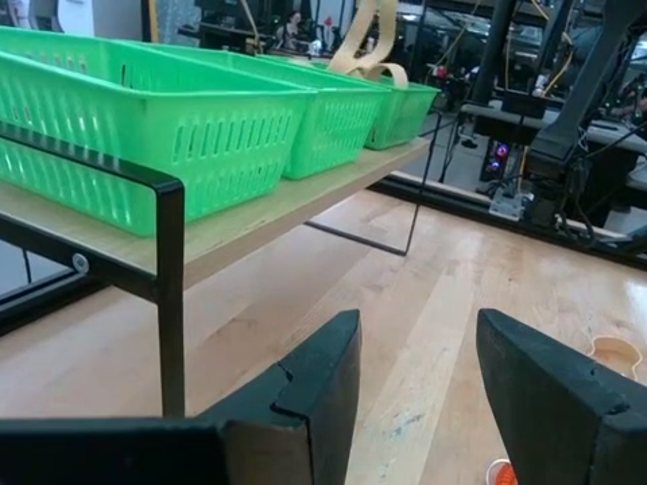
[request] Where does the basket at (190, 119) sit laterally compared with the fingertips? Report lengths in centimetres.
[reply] left by 8 cm
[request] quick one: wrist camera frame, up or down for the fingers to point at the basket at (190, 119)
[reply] up
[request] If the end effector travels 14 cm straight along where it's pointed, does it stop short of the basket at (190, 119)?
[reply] nope
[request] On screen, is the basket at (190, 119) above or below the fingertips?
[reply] above
